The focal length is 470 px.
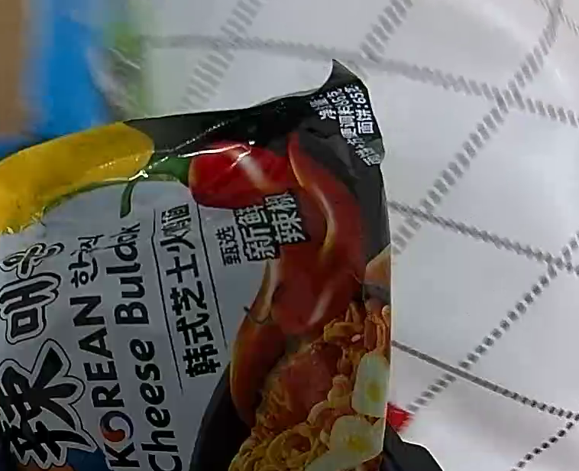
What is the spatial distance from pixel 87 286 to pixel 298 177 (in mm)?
42

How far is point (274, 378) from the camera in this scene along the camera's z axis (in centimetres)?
7.9

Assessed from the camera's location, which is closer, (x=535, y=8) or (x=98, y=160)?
(x=98, y=160)

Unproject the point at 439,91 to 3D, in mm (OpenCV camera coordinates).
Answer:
(63, -58, 181)

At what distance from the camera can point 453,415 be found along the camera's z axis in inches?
7.25

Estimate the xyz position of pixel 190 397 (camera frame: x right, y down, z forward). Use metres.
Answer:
(-0.016, 0.028, 0.077)

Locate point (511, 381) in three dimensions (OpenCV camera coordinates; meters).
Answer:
(0.100, 0.059, 0.183)

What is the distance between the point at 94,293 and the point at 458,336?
0.493ft

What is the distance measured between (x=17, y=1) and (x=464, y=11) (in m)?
0.282

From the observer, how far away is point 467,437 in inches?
7.25

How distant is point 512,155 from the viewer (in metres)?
0.185

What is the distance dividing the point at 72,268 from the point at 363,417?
0.195 ft

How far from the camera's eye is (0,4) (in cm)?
26.3

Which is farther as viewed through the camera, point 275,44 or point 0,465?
point 275,44

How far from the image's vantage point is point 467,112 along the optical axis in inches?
7.17

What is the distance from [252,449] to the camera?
7.7 centimetres

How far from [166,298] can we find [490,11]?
0.660 feet

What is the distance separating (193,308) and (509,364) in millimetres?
159

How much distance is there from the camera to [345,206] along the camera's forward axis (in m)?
0.085

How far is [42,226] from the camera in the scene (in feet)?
0.266
